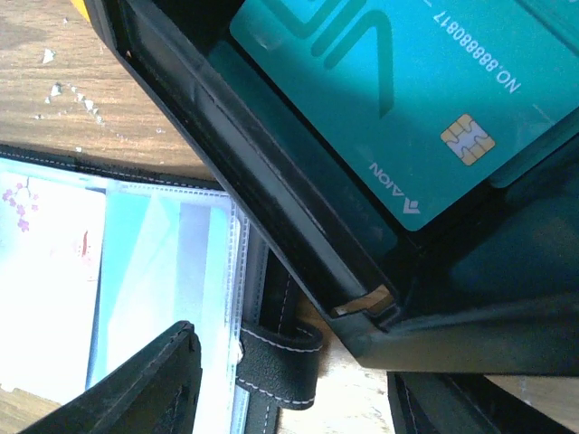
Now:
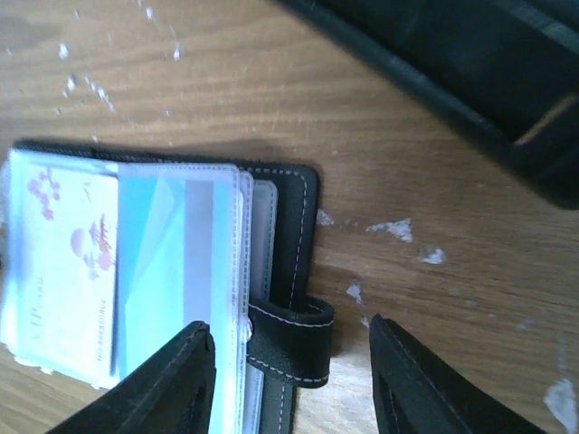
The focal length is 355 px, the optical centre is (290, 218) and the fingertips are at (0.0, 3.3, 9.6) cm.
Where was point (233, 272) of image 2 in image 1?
[227, 296]
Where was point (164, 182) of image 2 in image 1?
[157, 203]
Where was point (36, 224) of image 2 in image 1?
[10, 235]
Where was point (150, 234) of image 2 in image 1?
[139, 253]
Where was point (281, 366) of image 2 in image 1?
[271, 389]
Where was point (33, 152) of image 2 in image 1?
[8, 159]
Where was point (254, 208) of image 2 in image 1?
[250, 235]
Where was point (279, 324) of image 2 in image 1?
[271, 348]
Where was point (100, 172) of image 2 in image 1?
[86, 186]
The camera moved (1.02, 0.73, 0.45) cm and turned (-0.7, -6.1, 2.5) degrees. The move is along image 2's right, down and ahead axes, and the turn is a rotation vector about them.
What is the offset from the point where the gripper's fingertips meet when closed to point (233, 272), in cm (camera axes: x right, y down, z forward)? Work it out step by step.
In image 1: (227, 296)
Lens distortion: small
With the camera's turn undone = (227, 296) rotated by (0.7, 6.1, -2.5) degrees = (269, 292)
Disparity in x = 269 - 233 = 36 px
Pixels from centre = 269 - 290 = -21 px
Depth = (focal length * move right - pixels from centre * move ahead) / disparity = (355 * 1.02 - (-21) * 0.45) / 36 = (362.1 - (-9.45)) / 36 = 371.55 / 36 = 10.3 cm
Right of the camera = (x - centre x) * depth / focal length = (233 - 290) * 10.3 / 355 = -1.7 cm
Down from the camera = (y - centre y) * depth / focal length = (272 - 218) * 10.3 / 355 = 1.6 cm
From the fingertips = (right, down, depth) - fingertips = (-1.7, 1.6, 10.3) - (0.0, 3.3, 9.6) = (-1.7, -1.7, 0.7) cm
Between the fingers? maybe
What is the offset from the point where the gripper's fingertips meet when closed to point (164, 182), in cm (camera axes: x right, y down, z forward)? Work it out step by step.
In image 1: (157, 203)
Lens distortion: small
With the camera's turn undone = (157, 203) rotated by (0.7, 6.1, -2.5) degrees = (198, 204)
Disparity in x = 198 - 164 = 34 px
Pixels from centre = 198 - 290 = -92 px
Depth = (focal length * move right - pixels from centre * move ahead) / disparity = (355 * 1.02 - (-92) * 0.45) / 34 = (362.1 - (-41.4)) / 34 = 403.5 / 34 = 11.9 cm
Right of the camera = (x - centre x) * depth / focal length = (164 - 290) * 11.9 / 355 = -4.2 cm
Down from the camera = (y - centre y) * depth / focal length = (182 - 218) * 11.9 / 355 = -1.2 cm
From the fingertips = (right, down, depth) - fingertips = (-4.2, -1.2, 11.9) - (0.0, 3.3, 9.6) = (-4.2, -4.5, 2.3) cm
Between the fingers? no
